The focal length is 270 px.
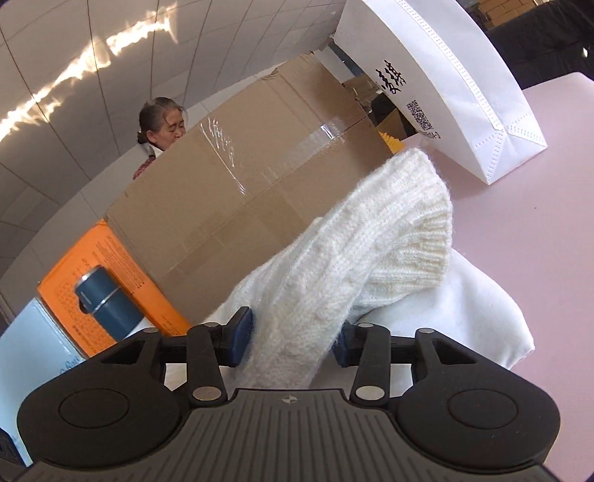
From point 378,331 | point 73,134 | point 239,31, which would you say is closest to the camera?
point 378,331

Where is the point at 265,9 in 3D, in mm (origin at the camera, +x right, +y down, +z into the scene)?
(-271, -2945, 2474)

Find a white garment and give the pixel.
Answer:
(464,315)

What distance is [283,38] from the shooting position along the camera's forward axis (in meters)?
3.531

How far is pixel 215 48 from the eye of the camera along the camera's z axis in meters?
2.771

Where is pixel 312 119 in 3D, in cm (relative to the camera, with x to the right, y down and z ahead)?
(3.5, -18.1, 36.5)

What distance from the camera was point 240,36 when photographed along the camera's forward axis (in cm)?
281.5

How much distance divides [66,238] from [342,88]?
4.335m

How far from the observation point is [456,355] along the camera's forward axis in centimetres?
6.8

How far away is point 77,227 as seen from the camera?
3.213 metres

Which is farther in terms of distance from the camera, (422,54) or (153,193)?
(153,193)

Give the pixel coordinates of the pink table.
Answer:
[538, 203]

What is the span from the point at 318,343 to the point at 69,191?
14.389ft

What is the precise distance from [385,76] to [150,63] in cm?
300.2

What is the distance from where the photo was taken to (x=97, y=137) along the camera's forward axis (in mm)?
2612

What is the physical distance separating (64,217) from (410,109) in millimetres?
4503

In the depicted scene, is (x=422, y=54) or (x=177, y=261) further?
(x=177, y=261)

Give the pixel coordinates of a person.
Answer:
(163, 122)

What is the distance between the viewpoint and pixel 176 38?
2.076 metres

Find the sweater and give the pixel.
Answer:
(370, 237)

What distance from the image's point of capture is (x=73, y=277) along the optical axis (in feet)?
1.193
